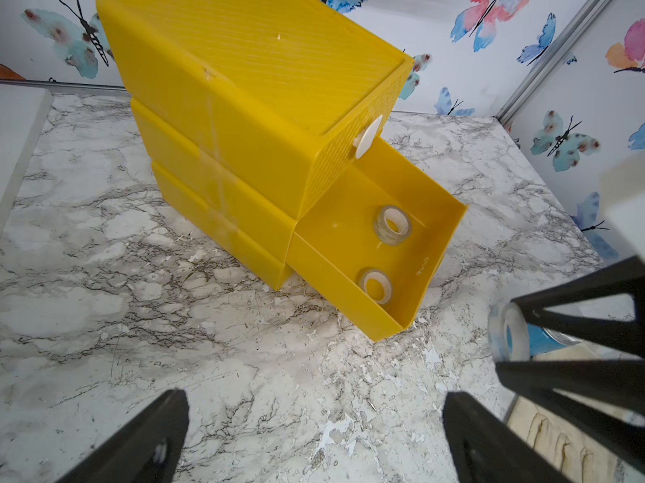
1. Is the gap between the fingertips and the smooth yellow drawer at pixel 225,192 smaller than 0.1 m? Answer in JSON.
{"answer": false}
